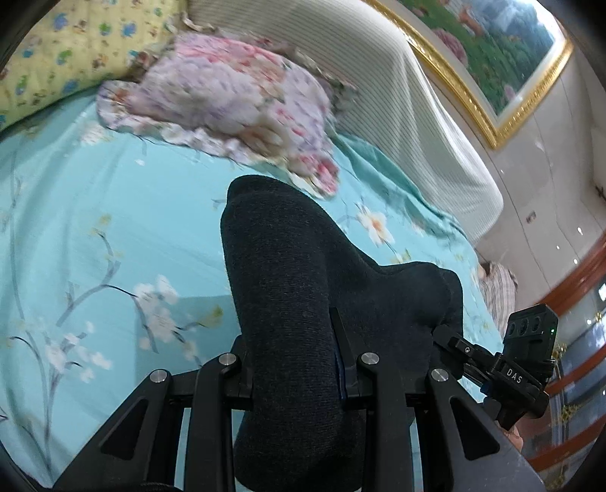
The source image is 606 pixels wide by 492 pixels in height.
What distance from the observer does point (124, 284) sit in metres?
0.161

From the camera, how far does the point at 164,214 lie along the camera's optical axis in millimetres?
222

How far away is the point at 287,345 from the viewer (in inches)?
3.19

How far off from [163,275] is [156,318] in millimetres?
42

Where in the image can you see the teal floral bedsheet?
[94, 226]

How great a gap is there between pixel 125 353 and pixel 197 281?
0.320ft

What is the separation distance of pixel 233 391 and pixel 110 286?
6.39 inches

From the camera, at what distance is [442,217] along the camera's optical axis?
674mm

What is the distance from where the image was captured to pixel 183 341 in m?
0.167

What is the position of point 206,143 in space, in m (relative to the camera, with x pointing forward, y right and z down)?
(0.310, -0.140, -0.171)

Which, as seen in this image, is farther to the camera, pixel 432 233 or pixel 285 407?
pixel 432 233

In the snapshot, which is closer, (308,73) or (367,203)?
(308,73)

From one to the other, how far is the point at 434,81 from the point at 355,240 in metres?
0.697

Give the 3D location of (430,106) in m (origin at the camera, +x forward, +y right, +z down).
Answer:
(0.446, 0.345, -0.387)

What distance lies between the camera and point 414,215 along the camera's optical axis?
0.605 metres

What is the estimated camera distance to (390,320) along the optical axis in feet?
0.507

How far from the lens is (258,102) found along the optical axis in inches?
12.55

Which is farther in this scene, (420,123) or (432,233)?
(432,233)
